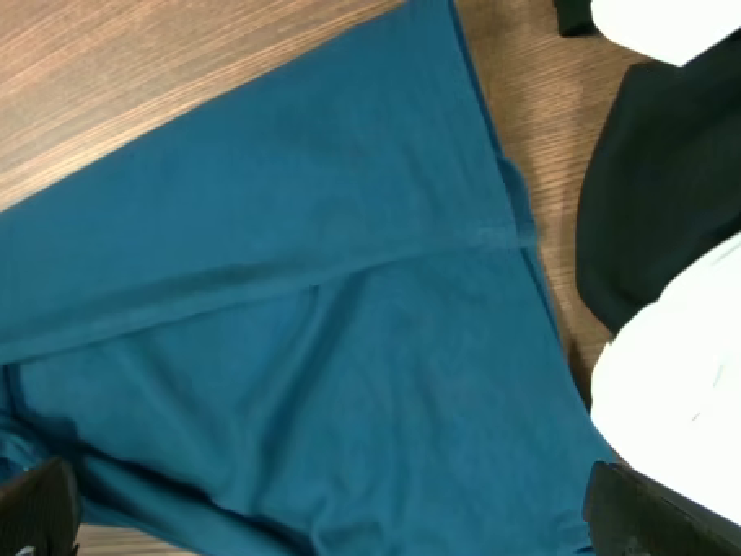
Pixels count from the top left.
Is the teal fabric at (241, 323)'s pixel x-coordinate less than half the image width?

yes

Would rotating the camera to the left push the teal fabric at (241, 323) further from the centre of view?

no

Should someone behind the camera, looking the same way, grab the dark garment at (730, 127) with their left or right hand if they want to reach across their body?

left

